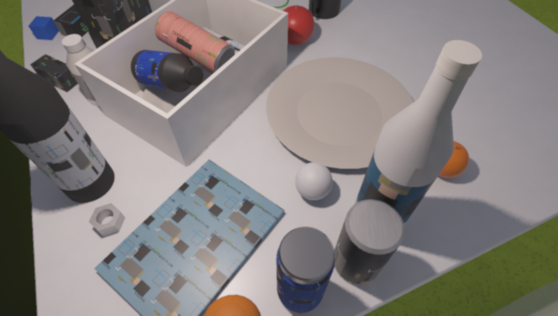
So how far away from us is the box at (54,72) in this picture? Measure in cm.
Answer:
65.7cm.
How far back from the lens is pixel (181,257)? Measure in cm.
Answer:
48.4cm.
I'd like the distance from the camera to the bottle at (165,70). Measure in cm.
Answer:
56.3cm.
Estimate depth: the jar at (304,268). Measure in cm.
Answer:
34.8cm.
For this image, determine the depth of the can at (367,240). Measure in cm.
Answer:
38.1cm.
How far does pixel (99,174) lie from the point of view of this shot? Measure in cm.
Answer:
52.3cm.
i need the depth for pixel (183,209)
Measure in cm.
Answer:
52.6cm.
